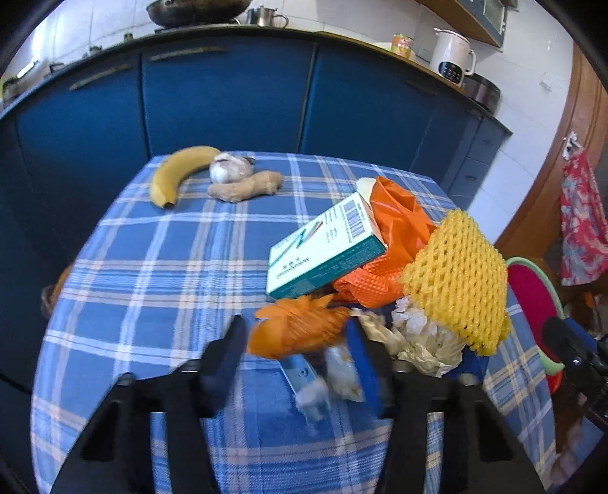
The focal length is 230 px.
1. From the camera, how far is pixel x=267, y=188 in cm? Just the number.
26.7
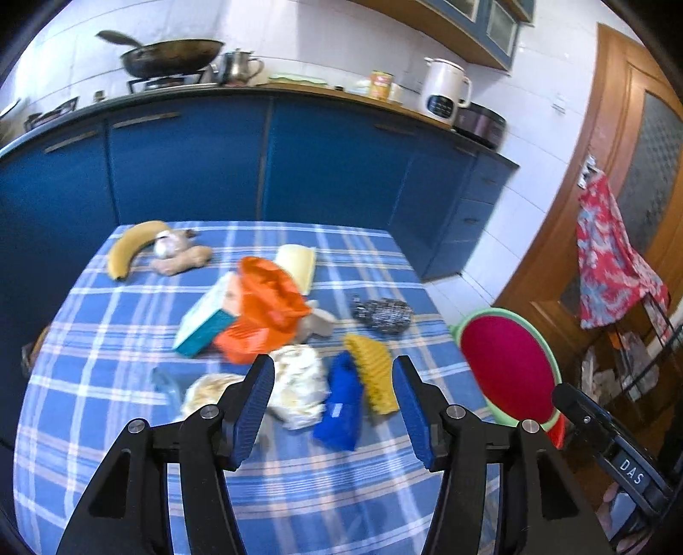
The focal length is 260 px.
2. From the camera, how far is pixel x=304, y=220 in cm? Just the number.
74.3
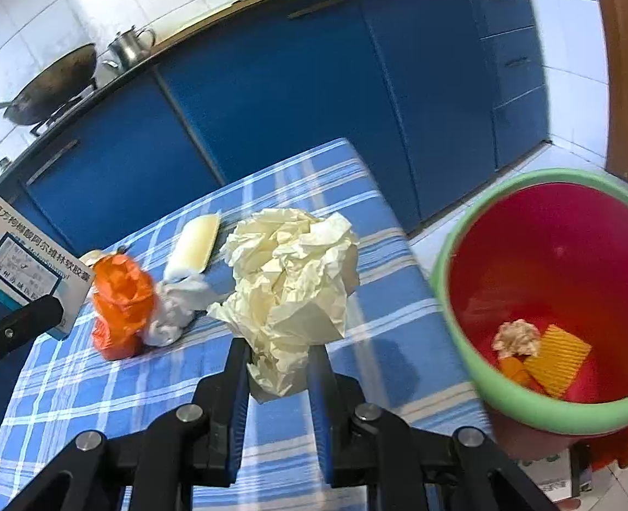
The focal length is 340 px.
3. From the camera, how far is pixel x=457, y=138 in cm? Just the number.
90.3
